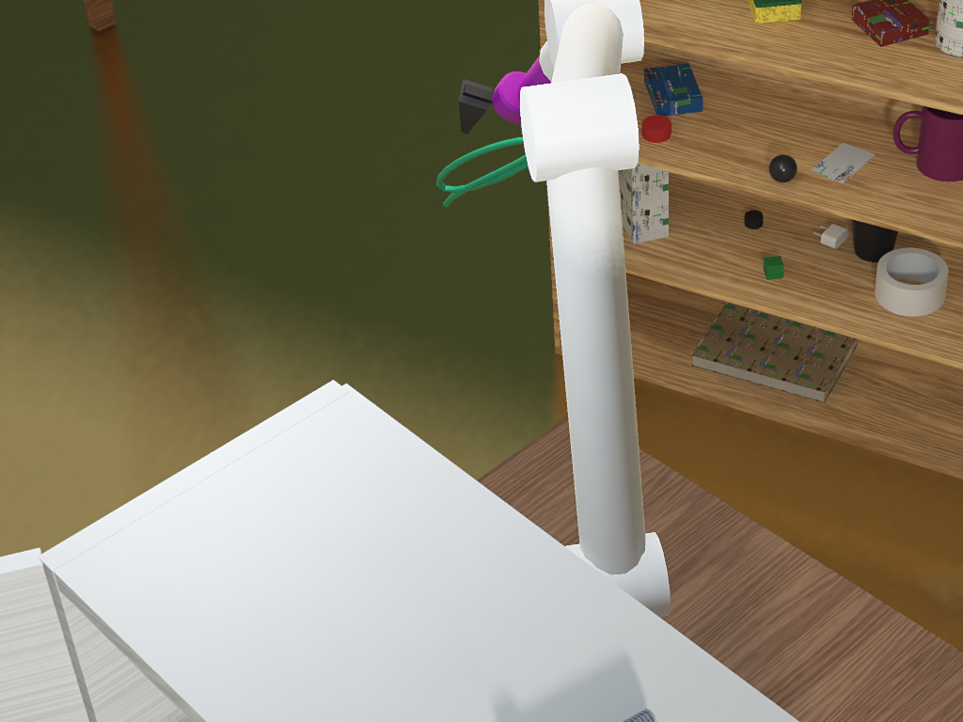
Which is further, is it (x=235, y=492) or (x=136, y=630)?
(x=235, y=492)

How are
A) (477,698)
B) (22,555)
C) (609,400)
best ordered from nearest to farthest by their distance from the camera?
(477,698), (22,555), (609,400)

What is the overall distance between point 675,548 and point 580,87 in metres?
0.595

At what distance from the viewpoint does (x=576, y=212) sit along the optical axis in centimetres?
140.6

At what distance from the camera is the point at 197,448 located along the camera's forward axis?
3015 millimetres

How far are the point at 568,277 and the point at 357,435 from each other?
1.428 ft

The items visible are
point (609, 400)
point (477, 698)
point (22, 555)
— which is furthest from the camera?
point (609, 400)

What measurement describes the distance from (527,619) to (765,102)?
207.2 centimetres

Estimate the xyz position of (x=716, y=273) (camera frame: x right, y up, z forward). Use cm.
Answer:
(35.4, 13.3, 292.1)

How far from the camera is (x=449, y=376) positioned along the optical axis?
3109mm

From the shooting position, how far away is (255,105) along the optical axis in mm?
3757

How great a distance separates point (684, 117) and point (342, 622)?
2.037 m

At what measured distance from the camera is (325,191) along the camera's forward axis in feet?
11.559

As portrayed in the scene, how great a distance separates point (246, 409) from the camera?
121.21 inches

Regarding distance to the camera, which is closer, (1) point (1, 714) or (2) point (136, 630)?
(2) point (136, 630)

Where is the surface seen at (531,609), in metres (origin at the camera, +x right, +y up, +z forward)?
(0.024, -0.119, 0.928)

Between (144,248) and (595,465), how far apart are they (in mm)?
2065

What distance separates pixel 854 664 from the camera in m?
1.713

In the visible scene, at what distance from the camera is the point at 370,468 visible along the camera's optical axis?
3.315ft

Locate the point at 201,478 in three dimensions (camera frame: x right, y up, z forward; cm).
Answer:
(-14.6, -6.2, 101.1)

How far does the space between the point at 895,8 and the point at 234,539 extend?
1875mm

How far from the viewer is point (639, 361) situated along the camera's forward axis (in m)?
3.094

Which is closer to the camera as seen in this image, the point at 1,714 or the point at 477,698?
the point at 477,698
